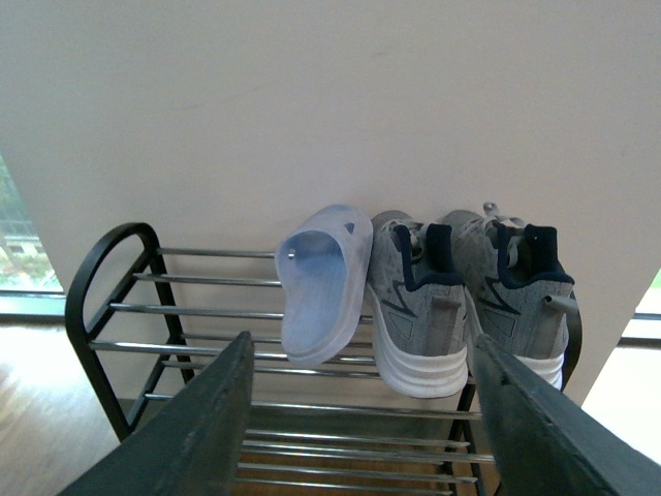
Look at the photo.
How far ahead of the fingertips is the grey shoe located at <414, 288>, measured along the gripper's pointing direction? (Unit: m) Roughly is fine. 0.20
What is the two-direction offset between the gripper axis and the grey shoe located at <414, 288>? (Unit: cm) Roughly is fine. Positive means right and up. 6, -12
